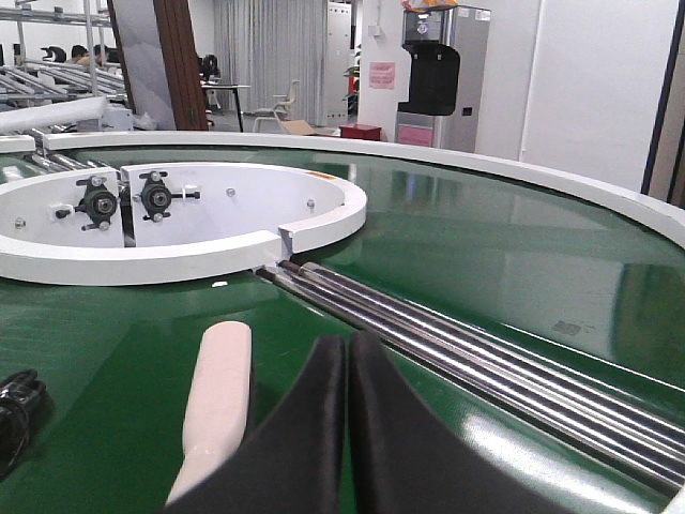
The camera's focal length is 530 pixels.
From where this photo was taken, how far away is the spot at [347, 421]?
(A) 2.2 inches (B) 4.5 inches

(B) 4.5 inches

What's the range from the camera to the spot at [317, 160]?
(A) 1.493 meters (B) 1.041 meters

(A) 1.493 meters

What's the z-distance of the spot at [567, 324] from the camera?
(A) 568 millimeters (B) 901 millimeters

(A) 568 millimeters

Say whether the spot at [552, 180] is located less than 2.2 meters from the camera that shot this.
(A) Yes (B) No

(A) Yes

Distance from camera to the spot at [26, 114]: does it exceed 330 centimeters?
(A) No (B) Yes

(A) No

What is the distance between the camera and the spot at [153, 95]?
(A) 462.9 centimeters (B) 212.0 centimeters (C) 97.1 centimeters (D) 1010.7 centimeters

(B) 212.0 centimeters

